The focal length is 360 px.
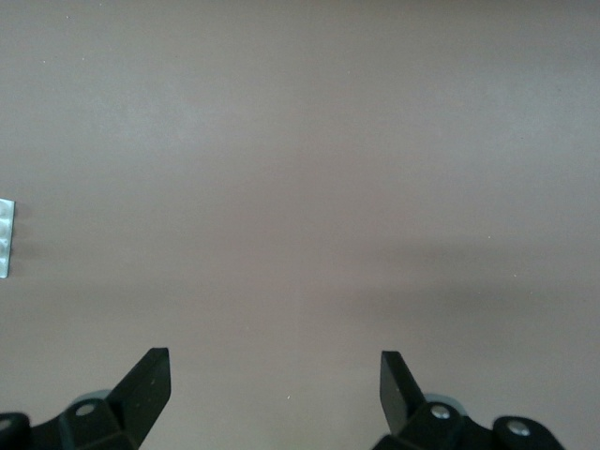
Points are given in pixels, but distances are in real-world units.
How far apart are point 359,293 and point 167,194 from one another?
1.127 ft

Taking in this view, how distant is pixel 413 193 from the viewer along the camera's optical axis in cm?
56.3

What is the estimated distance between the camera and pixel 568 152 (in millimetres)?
552

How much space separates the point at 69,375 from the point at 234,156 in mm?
472

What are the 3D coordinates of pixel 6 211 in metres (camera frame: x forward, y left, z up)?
(0.564, 0.466, 0.024)

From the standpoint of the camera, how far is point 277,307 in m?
0.595

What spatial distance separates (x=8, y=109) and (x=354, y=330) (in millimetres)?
638

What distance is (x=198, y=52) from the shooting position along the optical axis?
52.8 cm

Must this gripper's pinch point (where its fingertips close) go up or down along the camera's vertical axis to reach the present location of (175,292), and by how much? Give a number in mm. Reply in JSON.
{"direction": "down", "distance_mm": 49}

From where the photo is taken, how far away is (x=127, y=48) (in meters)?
0.528

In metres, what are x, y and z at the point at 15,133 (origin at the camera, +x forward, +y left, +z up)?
(0.549, 0.438, 0.142)

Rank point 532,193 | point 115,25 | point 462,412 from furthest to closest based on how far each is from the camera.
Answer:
point 462,412, point 532,193, point 115,25

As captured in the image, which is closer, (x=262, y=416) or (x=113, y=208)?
(x=113, y=208)

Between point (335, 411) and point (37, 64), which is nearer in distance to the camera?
point (37, 64)

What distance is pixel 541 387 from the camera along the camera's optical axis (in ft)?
2.029

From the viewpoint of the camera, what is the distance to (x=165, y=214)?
56.9 cm

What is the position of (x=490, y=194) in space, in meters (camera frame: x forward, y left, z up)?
(0.564, -0.294, 0.050)

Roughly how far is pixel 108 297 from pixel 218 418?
281 mm

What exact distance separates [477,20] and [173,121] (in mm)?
470

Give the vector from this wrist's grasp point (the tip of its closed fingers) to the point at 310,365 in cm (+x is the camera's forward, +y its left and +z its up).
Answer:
(44.9, -2.5, -17.5)

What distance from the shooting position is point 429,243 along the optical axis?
22.71 inches

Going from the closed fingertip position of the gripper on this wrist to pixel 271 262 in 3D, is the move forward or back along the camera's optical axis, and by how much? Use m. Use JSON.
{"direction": "forward", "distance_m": 0.418}

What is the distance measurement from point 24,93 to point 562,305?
911 millimetres

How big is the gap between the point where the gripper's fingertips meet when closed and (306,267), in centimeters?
42.0

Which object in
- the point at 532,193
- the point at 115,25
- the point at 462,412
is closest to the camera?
the point at 115,25

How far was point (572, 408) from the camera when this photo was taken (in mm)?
625
